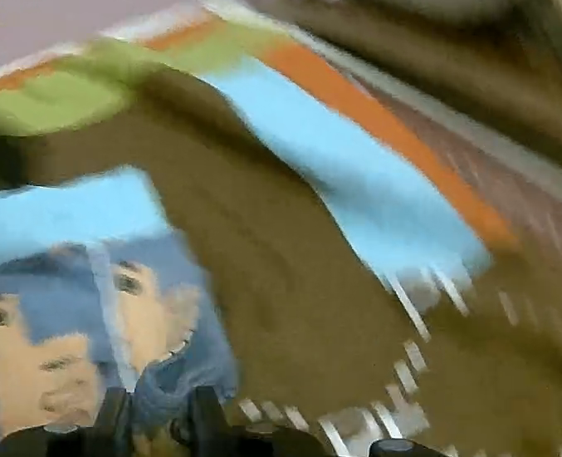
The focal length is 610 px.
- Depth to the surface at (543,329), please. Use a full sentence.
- The surface at (543,329) lies at roughly 20.7 cm from the camera.
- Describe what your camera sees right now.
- The view is blurry and tilted, showing a large brown cloth with bands of green, light blue and orange and some white markings. At the lower left is a blue patterned piece of fabric with cartoon-like faces, bunched up near dark gripper parts at the bottom edge. A blurry brown and grey background is visible beyond the cloth.
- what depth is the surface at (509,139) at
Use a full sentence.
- The depth of the surface at (509,139) is 34.9 cm.
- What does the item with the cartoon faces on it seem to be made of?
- Soft fabric
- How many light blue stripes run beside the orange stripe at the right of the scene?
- There is one light blue stripe beside the orange one.
